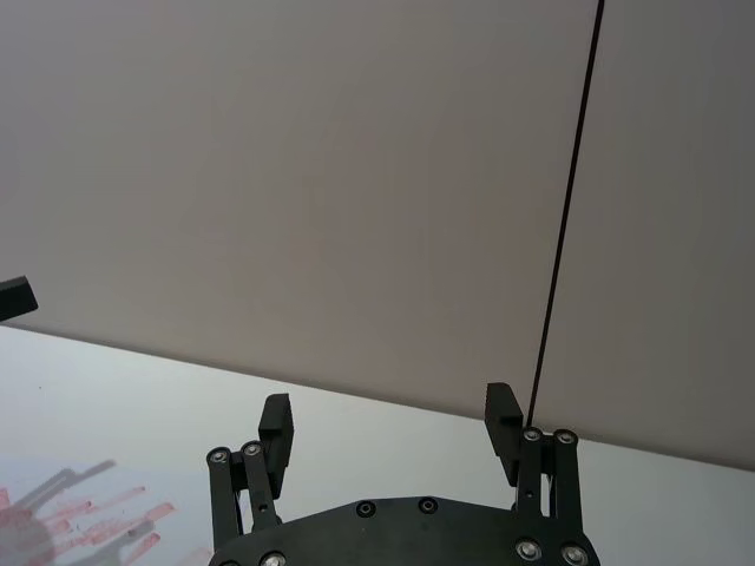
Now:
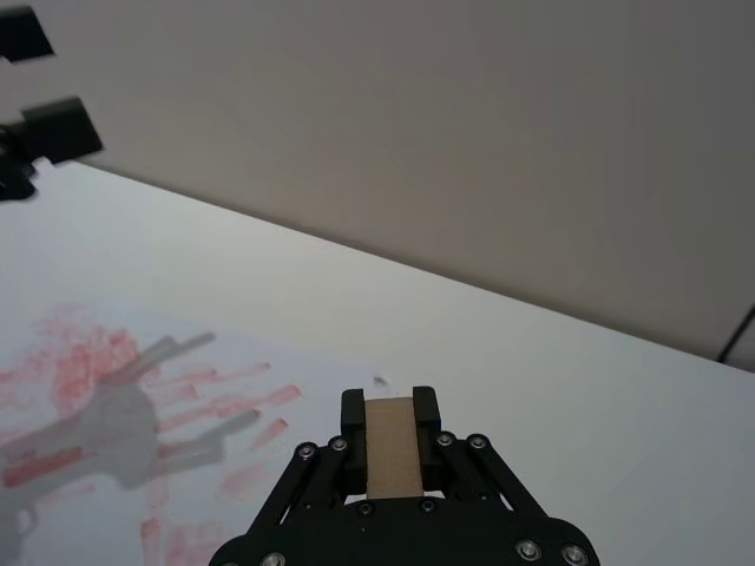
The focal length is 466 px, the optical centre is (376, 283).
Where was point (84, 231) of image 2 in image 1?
out of view
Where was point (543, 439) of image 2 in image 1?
hidden
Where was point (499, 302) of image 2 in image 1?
[348, 407]
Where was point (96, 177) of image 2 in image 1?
out of view
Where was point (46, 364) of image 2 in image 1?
out of view
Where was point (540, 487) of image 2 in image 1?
hidden
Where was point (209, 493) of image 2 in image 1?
out of view
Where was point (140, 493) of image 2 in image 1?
out of view
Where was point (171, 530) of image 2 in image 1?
out of view
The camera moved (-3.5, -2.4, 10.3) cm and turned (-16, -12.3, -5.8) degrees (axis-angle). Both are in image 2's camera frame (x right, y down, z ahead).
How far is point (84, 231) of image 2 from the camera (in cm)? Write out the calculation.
Same point in image 1: out of view, so can't triangulate
Depth ≈ 49.0 cm
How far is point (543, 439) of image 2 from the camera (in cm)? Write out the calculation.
Same point in image 1: hidden, so can't triangulate
Depth ≈ 30.6 cm
